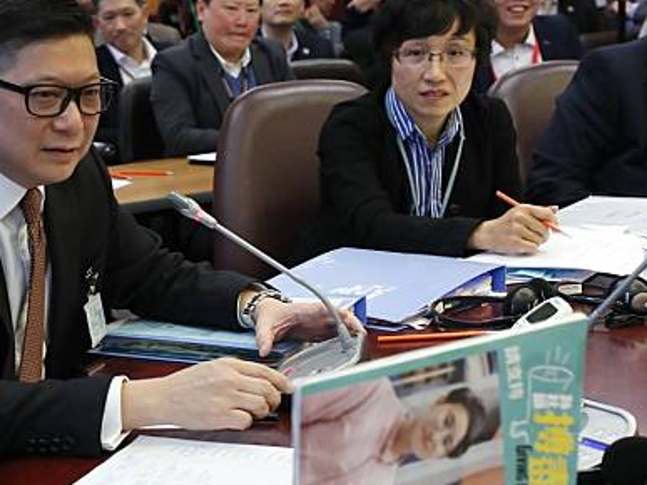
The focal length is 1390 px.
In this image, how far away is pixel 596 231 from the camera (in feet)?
8.37

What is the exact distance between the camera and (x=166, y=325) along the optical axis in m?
2.17

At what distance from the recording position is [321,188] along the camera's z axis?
2.84m

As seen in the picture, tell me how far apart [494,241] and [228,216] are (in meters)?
0.61

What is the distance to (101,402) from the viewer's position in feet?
5.50

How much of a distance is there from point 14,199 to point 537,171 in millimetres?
1555

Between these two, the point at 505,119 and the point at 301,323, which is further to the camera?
the point at 505,119

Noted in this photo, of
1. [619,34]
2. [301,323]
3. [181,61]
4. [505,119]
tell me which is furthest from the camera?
[619,34]

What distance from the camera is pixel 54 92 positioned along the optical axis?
6.32 ft

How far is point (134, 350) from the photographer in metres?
2.07

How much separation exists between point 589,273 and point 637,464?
0.91 metres

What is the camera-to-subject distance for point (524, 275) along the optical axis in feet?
7.73

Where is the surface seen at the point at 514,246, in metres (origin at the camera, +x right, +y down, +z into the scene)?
(0.33, 0.01, 2.45)

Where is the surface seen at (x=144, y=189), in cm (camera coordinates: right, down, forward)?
(-47, -14, 363)

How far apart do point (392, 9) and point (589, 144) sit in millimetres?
619

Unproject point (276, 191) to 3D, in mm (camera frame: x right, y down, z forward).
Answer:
(-97, -106, 2879)

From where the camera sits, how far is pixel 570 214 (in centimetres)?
273

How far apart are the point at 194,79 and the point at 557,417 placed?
3.70 m

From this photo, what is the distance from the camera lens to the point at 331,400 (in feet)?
3.36

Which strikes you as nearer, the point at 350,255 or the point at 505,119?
the point at 350,255

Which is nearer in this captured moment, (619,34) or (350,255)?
(350,255)

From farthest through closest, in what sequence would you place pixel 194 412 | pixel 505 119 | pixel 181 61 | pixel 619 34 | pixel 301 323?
pixel 619 34 → pixel 181 61 → pixel 505 119 → pixel 301 323 → pixel 194 412

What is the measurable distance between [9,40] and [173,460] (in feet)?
2.17
